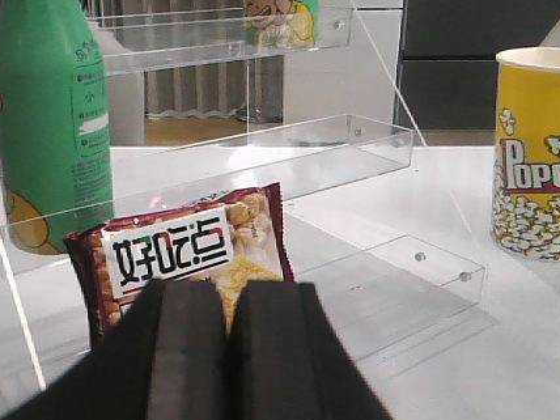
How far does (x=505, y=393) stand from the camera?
1.422 feet

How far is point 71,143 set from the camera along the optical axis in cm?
35.5

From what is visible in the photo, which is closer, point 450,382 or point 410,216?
point 450,382

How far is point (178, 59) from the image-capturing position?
1.537ft

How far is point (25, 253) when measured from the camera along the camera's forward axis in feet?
1.210

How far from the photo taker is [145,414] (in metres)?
0.077

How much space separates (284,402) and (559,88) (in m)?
0.521

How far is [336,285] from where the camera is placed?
21.92 inches

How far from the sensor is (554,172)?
0.569 meters

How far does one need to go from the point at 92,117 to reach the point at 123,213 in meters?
0.061

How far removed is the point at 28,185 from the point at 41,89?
0.186ft

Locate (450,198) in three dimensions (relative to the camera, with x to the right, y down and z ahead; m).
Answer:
(0.195, -0.014, 0.757)

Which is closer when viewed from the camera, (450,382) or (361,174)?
(450,382)

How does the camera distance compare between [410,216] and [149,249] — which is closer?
[149,249]

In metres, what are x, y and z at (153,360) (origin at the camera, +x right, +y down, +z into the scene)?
(-0.017, 0.020, 0.088)

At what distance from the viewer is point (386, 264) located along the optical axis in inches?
23.49

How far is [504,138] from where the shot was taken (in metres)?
0.593

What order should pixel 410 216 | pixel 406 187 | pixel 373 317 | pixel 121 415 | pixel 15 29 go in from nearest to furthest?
1. pixel 121 415
2. pixel 15 29
3. pixel 373 317
4. pixel 410 216
5. pixel 406 187

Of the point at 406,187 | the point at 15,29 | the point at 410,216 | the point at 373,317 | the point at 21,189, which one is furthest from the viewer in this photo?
the point at 406,187

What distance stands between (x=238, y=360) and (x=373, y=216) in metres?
0.619

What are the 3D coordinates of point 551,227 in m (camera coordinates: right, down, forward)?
(0.239, 0.014, 0.593)

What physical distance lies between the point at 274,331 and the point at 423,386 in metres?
0.365

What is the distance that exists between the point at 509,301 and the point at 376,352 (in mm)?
140
